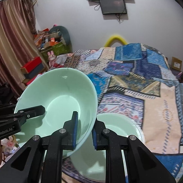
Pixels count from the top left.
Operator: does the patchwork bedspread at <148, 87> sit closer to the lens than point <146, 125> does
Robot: nope
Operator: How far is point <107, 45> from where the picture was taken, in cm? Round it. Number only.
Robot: 141
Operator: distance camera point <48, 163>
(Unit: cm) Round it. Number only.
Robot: 4
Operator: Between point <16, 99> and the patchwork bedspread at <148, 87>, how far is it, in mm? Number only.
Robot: 1933
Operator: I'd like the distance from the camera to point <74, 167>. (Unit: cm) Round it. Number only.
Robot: 16
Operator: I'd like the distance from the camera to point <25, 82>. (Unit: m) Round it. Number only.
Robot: 0.86
